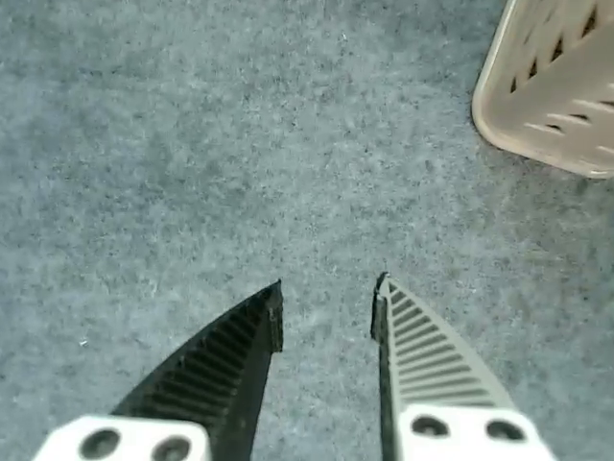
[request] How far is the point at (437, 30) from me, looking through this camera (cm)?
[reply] Estimated at 18.0cm.
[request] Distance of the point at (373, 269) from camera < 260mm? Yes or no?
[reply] Yes.
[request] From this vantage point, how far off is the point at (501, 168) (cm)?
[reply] It's about 18.0cm away.
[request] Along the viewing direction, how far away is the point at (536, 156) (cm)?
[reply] That's 17.8cm.
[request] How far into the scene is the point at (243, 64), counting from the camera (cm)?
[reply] 18.5cm.
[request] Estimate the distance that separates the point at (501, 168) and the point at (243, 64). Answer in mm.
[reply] Close to 117mm.
